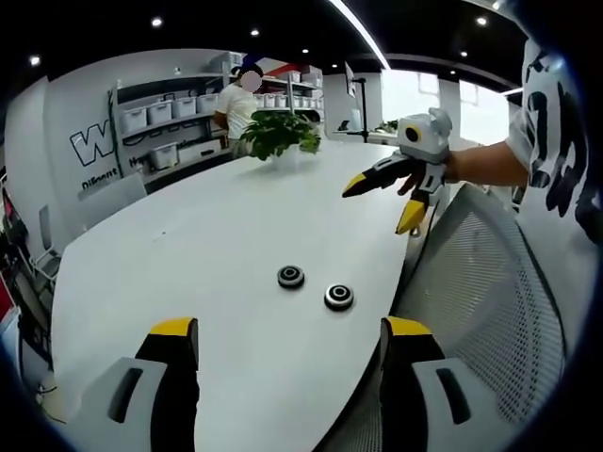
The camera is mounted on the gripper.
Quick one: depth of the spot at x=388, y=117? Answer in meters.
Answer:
around 4.242 meters
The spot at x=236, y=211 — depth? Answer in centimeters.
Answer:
around 58.5 centimeters
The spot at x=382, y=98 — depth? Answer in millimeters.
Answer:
around 4087 millimeters
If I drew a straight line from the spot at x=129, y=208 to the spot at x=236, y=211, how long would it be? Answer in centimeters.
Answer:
around 72.0 centimeters
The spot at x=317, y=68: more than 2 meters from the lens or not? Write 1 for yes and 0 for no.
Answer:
1
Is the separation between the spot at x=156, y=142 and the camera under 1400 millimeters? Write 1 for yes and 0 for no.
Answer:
0
